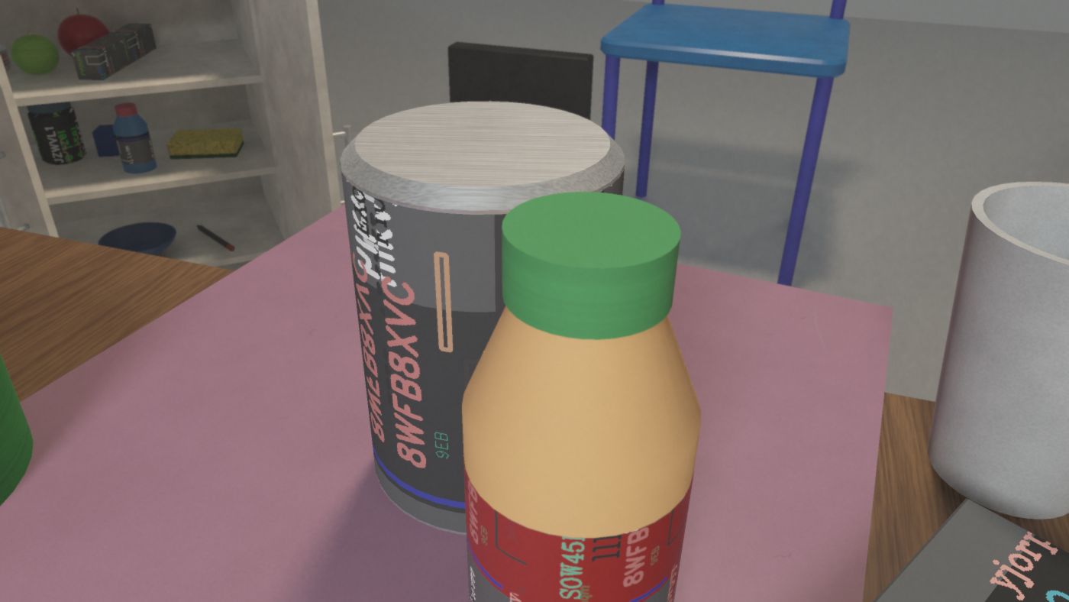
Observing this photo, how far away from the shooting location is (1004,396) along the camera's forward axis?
22.7cm

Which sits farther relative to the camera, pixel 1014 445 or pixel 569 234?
pixel 1014 445

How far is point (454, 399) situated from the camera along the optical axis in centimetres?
20.5

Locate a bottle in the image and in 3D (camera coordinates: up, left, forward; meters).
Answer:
[581,410], at (-0.018, -0.008, 0.131)

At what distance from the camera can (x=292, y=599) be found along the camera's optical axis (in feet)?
0.70

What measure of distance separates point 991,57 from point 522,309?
3880 mm

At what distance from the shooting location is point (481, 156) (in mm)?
196

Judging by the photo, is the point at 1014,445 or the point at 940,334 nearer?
the point at 1014,445

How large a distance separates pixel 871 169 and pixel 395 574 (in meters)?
2.23

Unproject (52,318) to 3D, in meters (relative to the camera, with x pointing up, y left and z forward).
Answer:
(-0.008, 0.203, 0.334)

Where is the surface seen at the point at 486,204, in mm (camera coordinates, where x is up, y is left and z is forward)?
(22, 11, 178)

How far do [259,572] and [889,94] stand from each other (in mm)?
3052

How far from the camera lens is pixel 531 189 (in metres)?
0.18

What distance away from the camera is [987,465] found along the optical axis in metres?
0.24

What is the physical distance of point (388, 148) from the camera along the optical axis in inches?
7.85

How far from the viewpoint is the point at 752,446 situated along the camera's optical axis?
27.1 centimetres

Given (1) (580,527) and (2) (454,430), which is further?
(2) (454,430)

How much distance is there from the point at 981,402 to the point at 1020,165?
239.0 cm
